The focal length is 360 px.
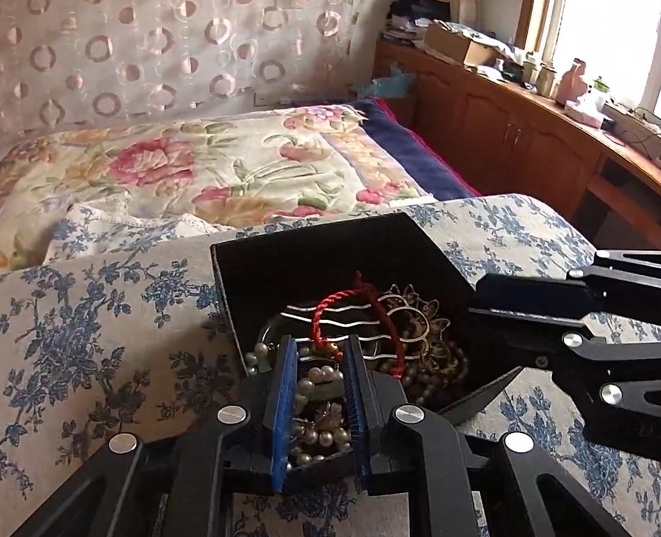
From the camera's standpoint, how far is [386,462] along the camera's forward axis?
0.07 m

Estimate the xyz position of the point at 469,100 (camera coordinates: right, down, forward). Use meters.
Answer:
(0.652, -0.777, 1.442)

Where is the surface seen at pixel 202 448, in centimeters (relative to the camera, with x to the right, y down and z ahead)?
(-2.6, 3.8, 6.4)

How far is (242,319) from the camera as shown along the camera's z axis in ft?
0.68

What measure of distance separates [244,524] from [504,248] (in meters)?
0.31

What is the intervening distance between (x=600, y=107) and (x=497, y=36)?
0.78 m

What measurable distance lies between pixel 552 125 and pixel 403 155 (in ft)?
2.11

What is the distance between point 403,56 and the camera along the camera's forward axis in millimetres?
1735

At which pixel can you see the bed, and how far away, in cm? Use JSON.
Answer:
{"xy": [30, 327], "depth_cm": 18.8}

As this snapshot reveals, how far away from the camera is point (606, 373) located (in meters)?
0.08

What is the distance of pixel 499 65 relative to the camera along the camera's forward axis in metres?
1.41

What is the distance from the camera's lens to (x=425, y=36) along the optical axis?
157.9 centimetres

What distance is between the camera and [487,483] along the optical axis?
0.07 m

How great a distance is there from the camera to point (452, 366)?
18.8 cm

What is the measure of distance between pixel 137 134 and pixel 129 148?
0.10 metres

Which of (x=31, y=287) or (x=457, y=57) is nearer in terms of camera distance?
(x=31, y=287)

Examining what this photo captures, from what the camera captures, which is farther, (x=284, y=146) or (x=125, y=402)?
(x=284, y=146)

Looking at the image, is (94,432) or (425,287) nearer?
(94,432)
